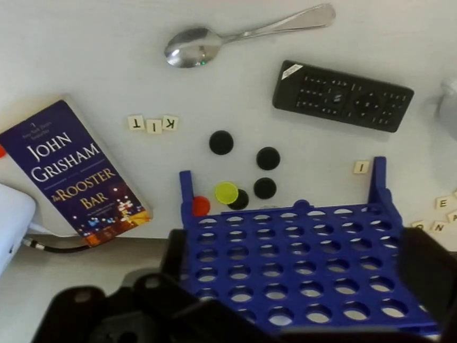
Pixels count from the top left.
3D distance between the black remote at x=318, y=92 and the blue game rack at x=295, y=264 (cm):
19.9
the black remote at x=318, y=92 est. width (cm):
5.5
the black remote at x=318, y=92 maximum length (cm):
16.2
measured depth of the blue game rack at x=295, y=264 (cm):
41.9
viewer distance to the black remote at x=318, y=92 (cm):
45.2
